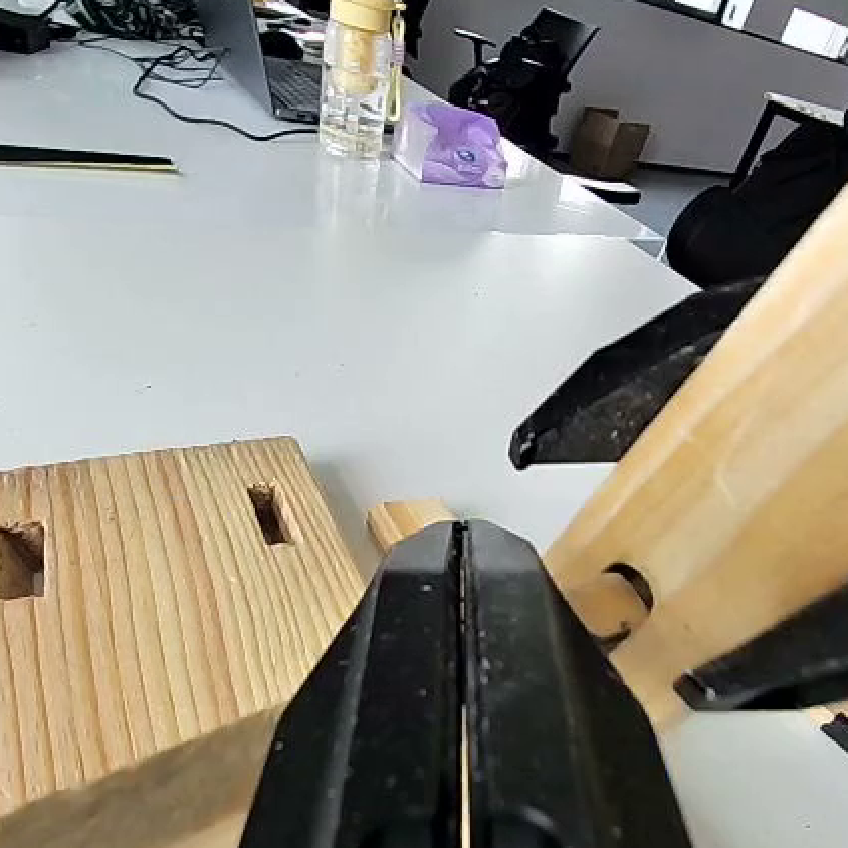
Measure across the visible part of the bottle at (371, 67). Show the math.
Real span ≈ 8.3 cm
Edges: (324, 66), (398, 69)
Span in the image = √((398 − 324)² + (69 − 66)²) = 74 px
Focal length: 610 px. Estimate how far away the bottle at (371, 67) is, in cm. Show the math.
Depth = focal length × real span / span in the image = 610 × 8.3 / 74 = 68.4 cm
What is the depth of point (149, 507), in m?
0.23
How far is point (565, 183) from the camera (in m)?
0.86
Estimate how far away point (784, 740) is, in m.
0.25
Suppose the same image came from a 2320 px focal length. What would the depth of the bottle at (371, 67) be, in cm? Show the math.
Depth = focal length × real span / span in the image = 2320 × 8.3 / 74 = 260.2 cm
